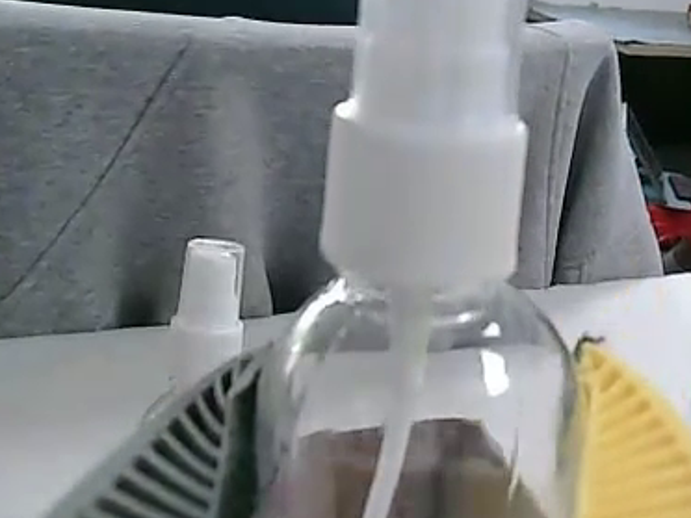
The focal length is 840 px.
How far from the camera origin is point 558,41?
0.490 metres

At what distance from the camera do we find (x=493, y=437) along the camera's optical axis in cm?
9.9

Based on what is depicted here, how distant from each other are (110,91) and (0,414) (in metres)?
0.173

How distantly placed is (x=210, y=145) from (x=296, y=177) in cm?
5.9

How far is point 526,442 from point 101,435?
366mm

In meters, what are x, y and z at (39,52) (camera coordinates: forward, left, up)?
(0.418, 0.151, 0.102)

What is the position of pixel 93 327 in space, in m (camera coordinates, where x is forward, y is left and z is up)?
(0.508, 0.148, -0.040)

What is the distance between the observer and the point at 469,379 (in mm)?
98

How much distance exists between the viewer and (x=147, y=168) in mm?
464

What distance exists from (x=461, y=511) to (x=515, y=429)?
11 mm

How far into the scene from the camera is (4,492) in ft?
1.294

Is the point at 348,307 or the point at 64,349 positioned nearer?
the point at 348,307

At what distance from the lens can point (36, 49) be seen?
0.417 metres

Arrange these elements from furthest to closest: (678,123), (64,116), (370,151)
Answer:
(678,123) → (64,116) → (370,151)

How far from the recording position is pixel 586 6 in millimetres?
2698

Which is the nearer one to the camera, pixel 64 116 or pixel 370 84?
pixel 370 84

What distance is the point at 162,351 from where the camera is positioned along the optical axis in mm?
504

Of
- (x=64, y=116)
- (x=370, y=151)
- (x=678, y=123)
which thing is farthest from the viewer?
(x=678, y=123)

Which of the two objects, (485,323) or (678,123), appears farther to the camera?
(678,123)

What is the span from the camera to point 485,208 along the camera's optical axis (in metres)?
0.093

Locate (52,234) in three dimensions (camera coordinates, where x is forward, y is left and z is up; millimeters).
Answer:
(472, 161, 14)

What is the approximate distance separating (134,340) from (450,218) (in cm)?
44.6
